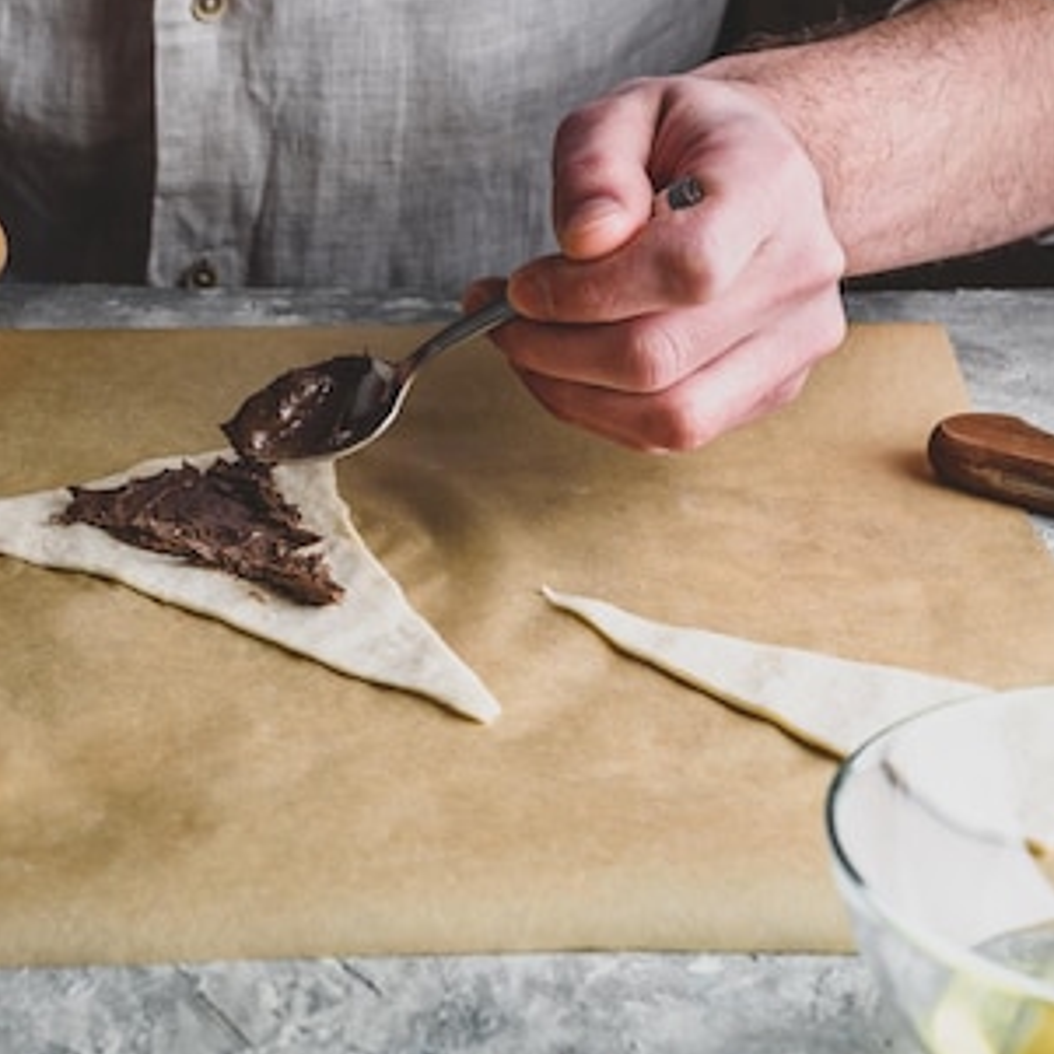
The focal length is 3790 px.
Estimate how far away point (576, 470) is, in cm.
90.0
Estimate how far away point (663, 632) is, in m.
0.820
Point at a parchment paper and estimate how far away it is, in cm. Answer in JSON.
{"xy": [267, 733], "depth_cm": 79.1}
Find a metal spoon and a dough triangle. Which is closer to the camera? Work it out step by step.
Metal spoon: pixel (365, 383), depth ≈ 91.1 cm
Dough triangle: pixel (929, 758), depth ≈ 70.8 cm
Comparison: 70.8 < 91.1
Answer: dough triangle
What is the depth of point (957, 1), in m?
0.985
